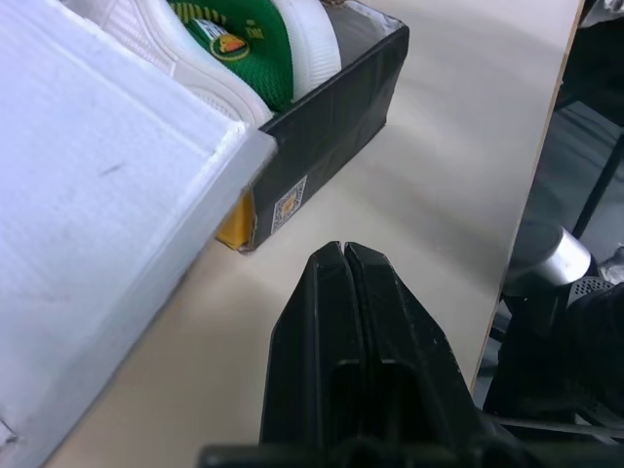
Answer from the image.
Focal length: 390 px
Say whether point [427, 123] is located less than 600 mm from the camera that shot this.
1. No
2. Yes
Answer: 2
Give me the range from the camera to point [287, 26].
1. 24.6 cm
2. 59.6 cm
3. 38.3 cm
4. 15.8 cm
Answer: 4
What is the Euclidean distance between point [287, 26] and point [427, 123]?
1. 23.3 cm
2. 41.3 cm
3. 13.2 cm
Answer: 3
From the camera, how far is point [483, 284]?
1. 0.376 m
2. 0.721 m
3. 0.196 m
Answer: 3
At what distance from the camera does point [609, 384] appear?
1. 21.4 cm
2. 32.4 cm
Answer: 1
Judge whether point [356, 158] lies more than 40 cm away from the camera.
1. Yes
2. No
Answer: 2
